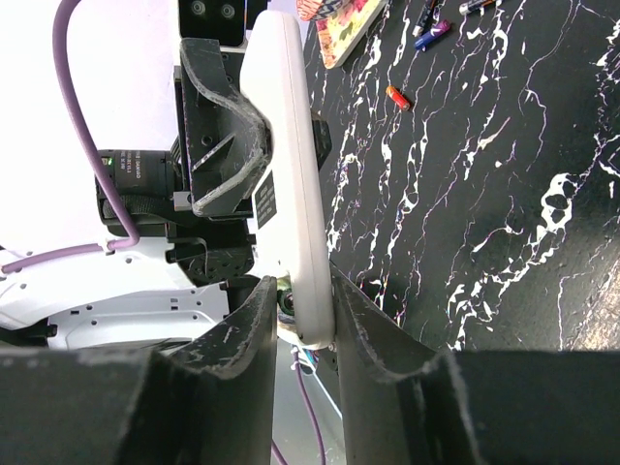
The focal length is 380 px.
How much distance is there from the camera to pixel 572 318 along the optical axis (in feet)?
0.877

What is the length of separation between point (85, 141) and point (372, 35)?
1.337 ft

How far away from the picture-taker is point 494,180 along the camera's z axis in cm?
32.9

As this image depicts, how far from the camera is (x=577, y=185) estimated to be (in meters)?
0.269

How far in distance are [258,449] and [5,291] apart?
1.152 feet

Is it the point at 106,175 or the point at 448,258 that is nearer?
the point at 106,175

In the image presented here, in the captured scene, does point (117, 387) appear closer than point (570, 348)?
Yes

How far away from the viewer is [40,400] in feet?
0.105

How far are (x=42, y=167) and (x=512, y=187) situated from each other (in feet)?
2.296

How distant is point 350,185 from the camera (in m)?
0.527

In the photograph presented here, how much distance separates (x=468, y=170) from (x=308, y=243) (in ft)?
0.888

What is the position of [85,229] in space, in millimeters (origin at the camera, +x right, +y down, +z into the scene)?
(-421, -14, 695)

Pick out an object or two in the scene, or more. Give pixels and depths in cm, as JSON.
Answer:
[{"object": "greenish battery", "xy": [288, 302], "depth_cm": 14.2}, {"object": "reddish battery", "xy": [398, 96], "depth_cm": 43.5}]

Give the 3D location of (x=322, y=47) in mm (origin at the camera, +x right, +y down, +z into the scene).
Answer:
(13, -293, 585)

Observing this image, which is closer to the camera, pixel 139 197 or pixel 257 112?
pixel 257 112

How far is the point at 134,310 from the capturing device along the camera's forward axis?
1.435 feet

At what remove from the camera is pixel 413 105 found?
1.396ft

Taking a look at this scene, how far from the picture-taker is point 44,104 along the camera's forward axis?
59.5 cm
